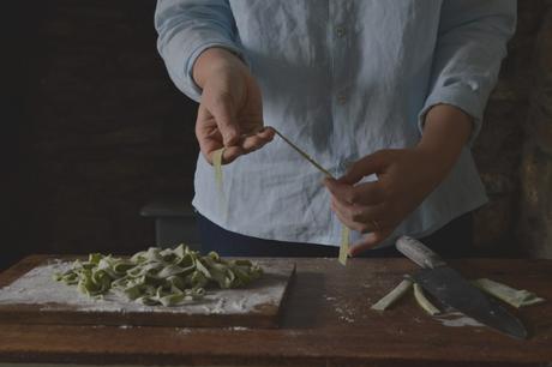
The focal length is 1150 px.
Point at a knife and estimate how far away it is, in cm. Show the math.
Position in the image: (457, 289)
Endpoints: (396, 242), (525, 338)
Apparent size = √((525 − 396)² + (338 − 242)²) = 161 px
Actual size ≈ 22.0 cm
Distance = focal length × actual size / apparent size = 1150 × 22.0 / 161 = 157.1 cm
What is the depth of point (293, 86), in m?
1.714
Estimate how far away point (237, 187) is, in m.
1.743
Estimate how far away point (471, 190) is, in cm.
175.1
